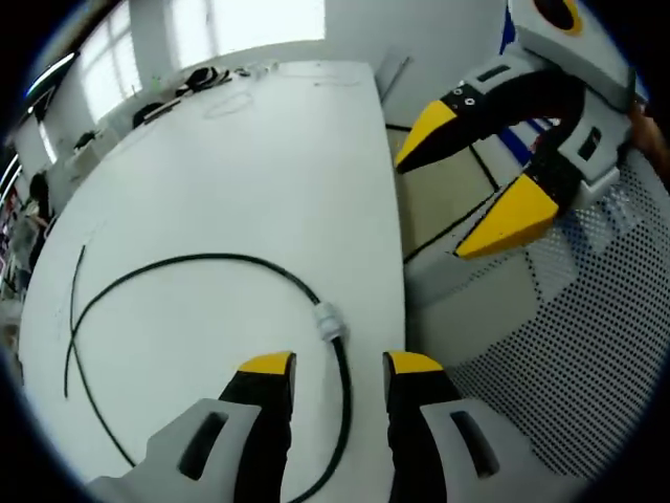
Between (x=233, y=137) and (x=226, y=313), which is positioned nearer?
(x=226, y=313)

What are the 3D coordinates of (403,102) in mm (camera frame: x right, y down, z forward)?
(608, -1424, 1680)

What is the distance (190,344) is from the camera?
0.539 ft

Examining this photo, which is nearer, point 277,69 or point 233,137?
point 233,137

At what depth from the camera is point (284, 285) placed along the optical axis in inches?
8.11

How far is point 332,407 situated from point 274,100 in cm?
72.4

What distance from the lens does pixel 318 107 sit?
0.475 meters

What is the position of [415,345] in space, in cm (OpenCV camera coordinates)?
(7.0, 8.5, 18.4)

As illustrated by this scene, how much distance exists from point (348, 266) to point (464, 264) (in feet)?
0.361

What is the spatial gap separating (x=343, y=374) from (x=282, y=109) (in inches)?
22.88

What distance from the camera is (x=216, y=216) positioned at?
256mm

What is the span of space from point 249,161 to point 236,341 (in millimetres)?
282

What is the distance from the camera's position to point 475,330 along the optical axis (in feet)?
0.445

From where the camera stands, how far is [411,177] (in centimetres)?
156.2

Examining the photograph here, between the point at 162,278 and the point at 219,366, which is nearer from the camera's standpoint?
the point at 219,366

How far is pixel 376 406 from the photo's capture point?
0.146m

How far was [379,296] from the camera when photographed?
7.96 inches
